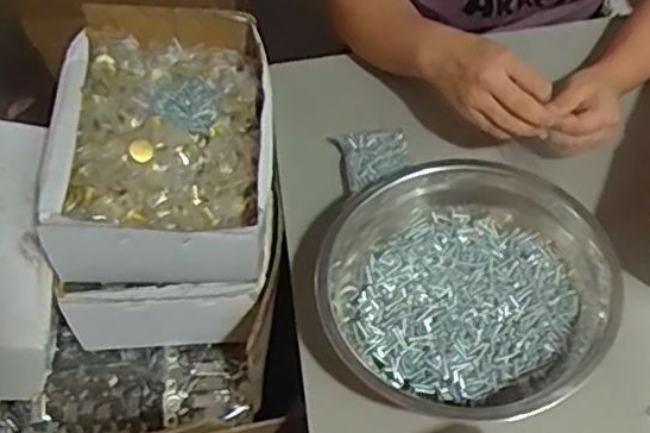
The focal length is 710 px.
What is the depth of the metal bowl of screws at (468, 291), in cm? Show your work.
Edge pixels: (314, 291), (623, 291)
Actual span: about 27.8 cm
Apparent span = 623 - 314 = 309 px
Distance from the camera = focal length * actual span / apparent span = 710 * 27.8 / 309 = 63.9 cm
